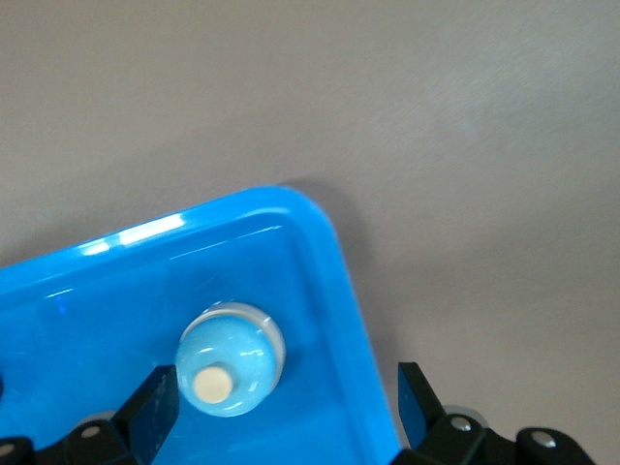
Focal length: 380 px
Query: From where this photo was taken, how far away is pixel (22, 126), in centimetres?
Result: 23.1
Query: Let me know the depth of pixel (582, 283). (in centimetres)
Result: 21.6
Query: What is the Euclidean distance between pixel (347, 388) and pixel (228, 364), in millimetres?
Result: 79
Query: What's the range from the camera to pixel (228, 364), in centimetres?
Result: 19.7
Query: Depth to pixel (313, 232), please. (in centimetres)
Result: 19.1
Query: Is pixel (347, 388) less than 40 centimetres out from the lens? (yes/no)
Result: yes
